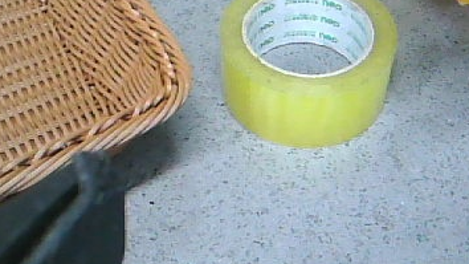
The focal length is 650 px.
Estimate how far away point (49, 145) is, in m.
0.303
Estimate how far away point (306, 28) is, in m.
0.452
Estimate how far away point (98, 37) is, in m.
0.398
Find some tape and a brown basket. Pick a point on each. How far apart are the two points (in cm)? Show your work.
Tape: at (293, 108), depth ≈ 37.1 cm
Brown basket: at (33, 57), depth ≈ 41.3 cm
Offset in the image plane ≈ 16.8 cm
Depth offset = 41.3 - 37.1 = 4.2 cm
Total distance = sqrt(offset in the image plane^2 + depth offset^2) = sqrt(16.8^2 + 4.2^2) = 17.3 cm
